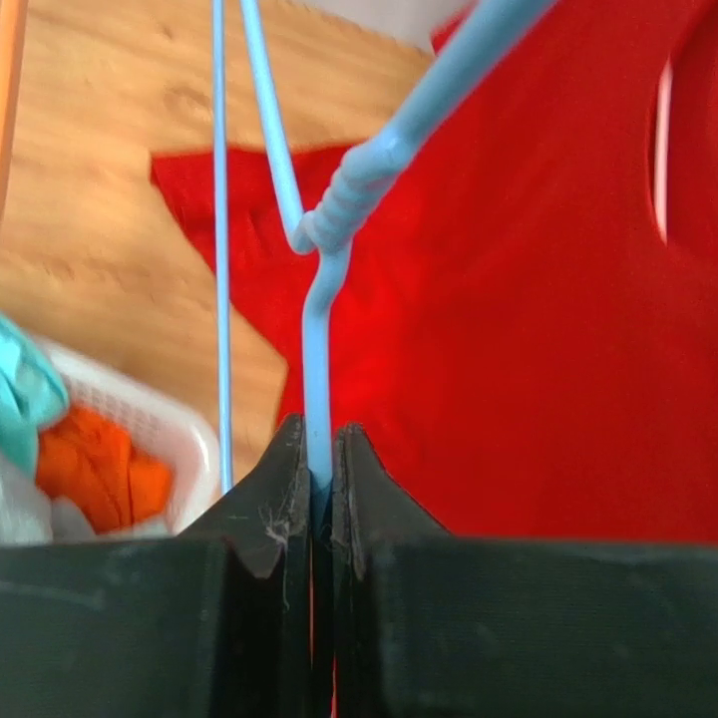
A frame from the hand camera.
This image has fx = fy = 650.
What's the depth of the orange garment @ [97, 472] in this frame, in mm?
437 mm or so.

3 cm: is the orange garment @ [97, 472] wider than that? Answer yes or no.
yes

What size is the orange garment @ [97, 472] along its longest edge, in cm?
I'd put the orange garment @ [97, 472] at 9.3 cm.

